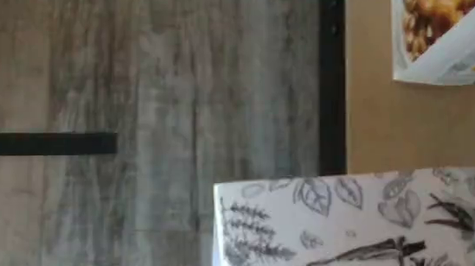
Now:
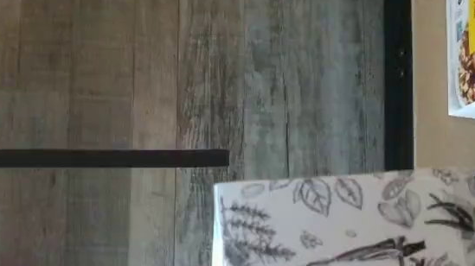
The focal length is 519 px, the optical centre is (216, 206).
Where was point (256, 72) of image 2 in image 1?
[155, 34]
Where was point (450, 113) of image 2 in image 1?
[395, 77]
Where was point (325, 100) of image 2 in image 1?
[244, 70]
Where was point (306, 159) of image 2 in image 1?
[219, 145]
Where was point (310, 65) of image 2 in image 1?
[225, 26]
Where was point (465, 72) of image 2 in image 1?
[409, 17]
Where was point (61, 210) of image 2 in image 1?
out of view
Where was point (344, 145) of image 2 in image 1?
[269, 127]
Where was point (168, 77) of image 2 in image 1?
[39, 40]
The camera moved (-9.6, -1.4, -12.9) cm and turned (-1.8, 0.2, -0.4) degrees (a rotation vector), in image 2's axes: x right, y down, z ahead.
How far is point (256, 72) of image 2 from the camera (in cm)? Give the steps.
In image 1: (155, 34)
Lens distortion: small
Corrected for the turn = (155, 34) rotated by (1.8, -0.2, 0.4) degrees = (154, 15)
Shift in x = 154 - 256 = -102 px
Pixels from centre = 154 - 216 = -62 px
Depth = (focal length * move right - pixels from centre * move ahead) / shift = (519 * (-9.6) - (-62) * (-12.9)) / (-102) = (-4982.4 - 799.8) / (-102) = -5782.2 / (-102) = 56.7 cm
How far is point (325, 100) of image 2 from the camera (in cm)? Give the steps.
In image 1: (244, 70)
Lens distortion: small
Corrected for the turn = (244, 70) rotated by (1.8, -0.2, 0.4) degrees = (243, 53)
Shift in x = 243 - 325 = -82 px
Pixels from centre = 243 - 216 = 27 px
Depth = (focal length * move right - pixels from centre * move ahead) / shift = (519 * (-9.6) - 27 * (-12.9)) / (-82) = (-4982.4 - (-348.3)) / (-82) = -4634.1 / (-82) = 56.5 cm
